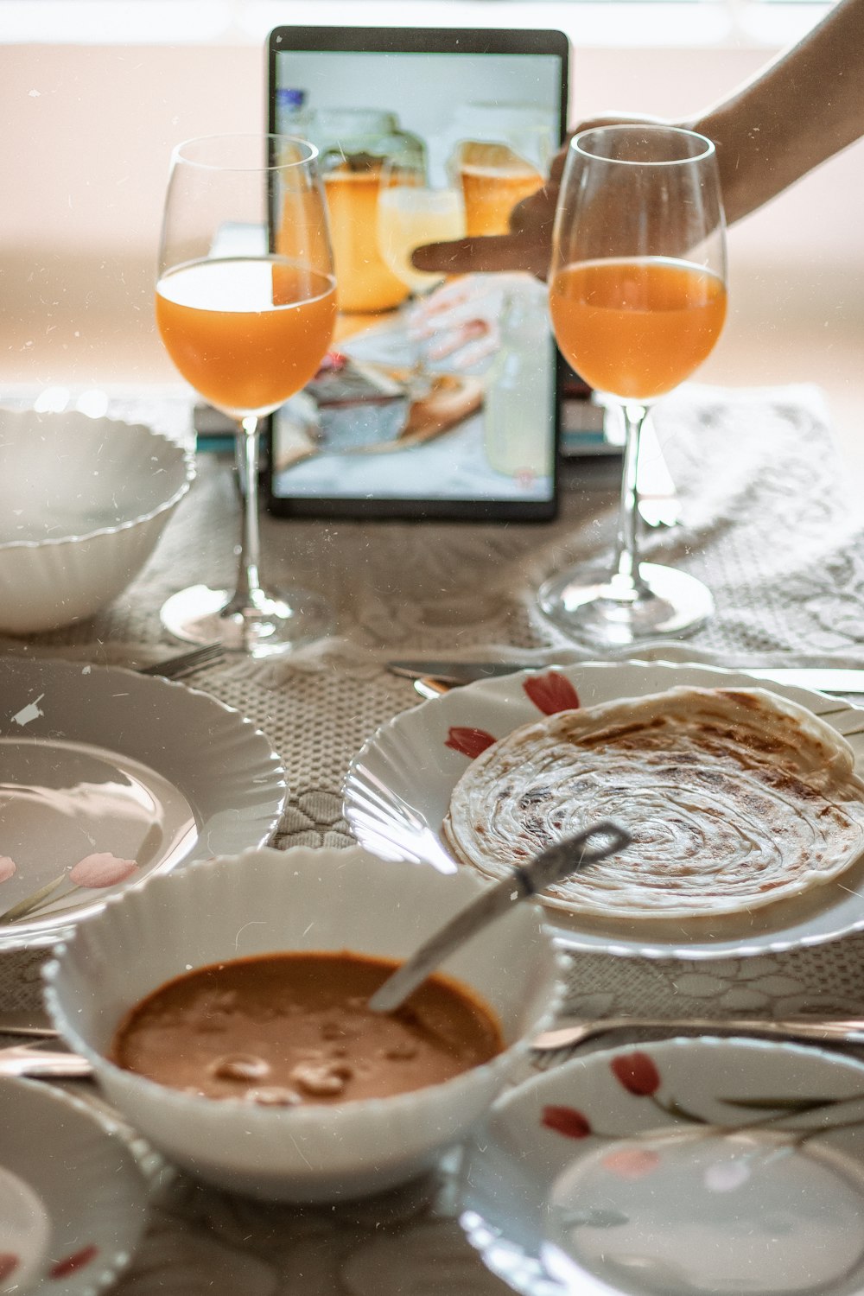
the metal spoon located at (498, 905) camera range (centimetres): 65.3
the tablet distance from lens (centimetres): 105.6
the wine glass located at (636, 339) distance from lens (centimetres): 94.9
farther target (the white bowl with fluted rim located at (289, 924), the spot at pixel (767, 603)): spot at pixel (767, 603)
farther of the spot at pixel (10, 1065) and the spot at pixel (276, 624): spot at pixel (276, 624)
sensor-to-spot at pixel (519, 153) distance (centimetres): 102.8
